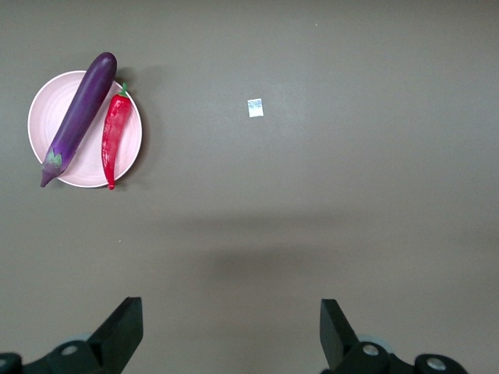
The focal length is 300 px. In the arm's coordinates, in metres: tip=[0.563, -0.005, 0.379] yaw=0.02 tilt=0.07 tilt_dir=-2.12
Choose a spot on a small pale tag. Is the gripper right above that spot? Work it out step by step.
Small pale tag: at (255, 107)
Spot straight below the gripper: (254, 193)
Gap right in the image ~ 0.005 m
Gap up in the image ~ 0.152 m
Image right, in the arm's axes = (cos(yaw), sin(yaw)) = (cos(0.02), sin(0.02)) = (1.000, 0.020)
Image up, in the arm's axes = (-sin(yaw), cos(yaw)) = (-0.020, 1.000)
Move = gap right * image right + gap up * image up = 0.005 * (1.000, 0.020) + 0.152 * (-0.020, 1.000) = (0.002, 0.152) m
Target = tip + move = (0.563, -0.005) + (0.002, 0.152) = (0.565, 0.147) m
Length of the move = sqrt(0.002**2 + 0.152**2) = 0.152 m
Lined up (within 0.02 m)? 0.152 >= 0.02, so no
